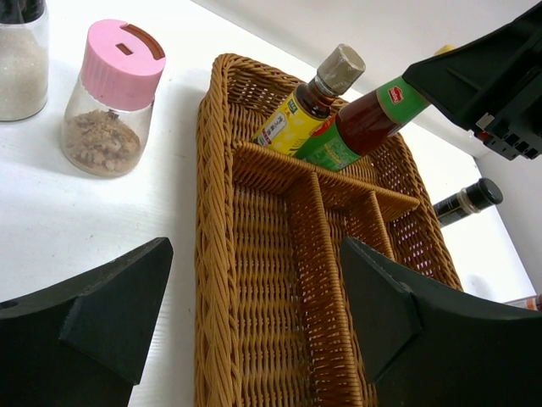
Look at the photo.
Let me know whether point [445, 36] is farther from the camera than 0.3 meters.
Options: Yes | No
Yes
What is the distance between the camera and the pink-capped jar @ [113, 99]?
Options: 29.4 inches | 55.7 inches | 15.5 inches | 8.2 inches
8.2 inches
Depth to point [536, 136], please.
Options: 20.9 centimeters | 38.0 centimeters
20.9 centimeters
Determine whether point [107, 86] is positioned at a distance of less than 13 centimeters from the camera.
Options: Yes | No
No
